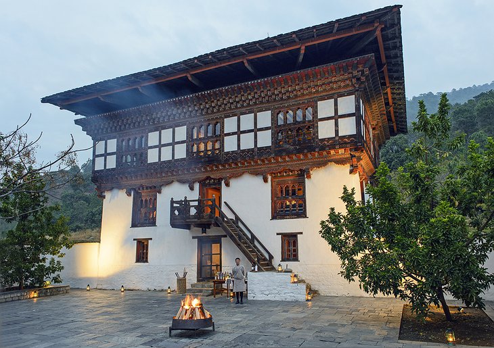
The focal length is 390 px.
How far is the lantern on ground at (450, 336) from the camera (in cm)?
772.7
